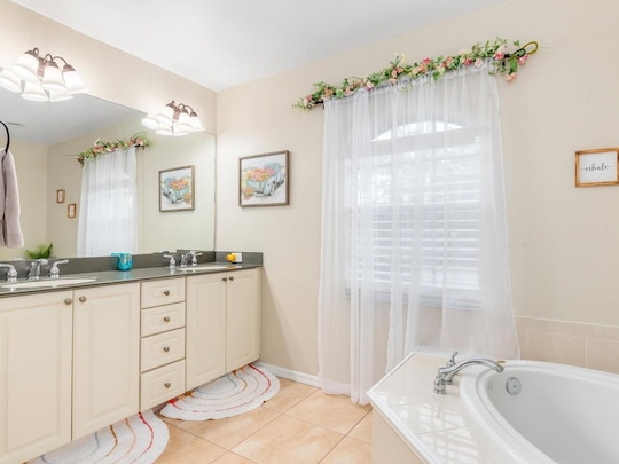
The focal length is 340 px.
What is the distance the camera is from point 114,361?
197cm

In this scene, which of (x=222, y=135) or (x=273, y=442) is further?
(x=222, y=135)

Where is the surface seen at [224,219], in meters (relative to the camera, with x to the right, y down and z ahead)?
(-0.79, -0.12, 3.22)

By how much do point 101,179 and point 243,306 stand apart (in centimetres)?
141

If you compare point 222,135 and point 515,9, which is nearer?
point 515,9

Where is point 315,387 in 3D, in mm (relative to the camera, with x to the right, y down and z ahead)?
(54, 1212, 2672)

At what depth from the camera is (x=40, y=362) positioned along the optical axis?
1.68 metres

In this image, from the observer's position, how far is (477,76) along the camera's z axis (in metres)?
1.97

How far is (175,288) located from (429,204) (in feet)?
5.66

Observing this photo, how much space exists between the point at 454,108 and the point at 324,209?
108cm

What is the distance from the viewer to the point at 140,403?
6.93 ft

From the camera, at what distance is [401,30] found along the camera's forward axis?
228 centimetres

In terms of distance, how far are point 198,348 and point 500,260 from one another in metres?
2.05

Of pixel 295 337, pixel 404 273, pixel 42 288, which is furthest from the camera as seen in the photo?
pixel 295 337

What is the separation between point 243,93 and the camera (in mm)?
3111

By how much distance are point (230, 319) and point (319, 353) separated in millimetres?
735

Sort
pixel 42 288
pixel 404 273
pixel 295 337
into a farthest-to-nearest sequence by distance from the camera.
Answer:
pixel 295 337, pixel 404 273, pixel 42 288

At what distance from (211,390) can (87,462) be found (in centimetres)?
89

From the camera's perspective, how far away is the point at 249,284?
2.89m

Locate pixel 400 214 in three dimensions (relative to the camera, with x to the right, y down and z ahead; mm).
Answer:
(596, -112, 2207)

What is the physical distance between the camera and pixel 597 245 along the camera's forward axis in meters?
1.70

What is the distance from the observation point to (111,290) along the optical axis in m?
1.97

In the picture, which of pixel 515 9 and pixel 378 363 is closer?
pixel 515 9
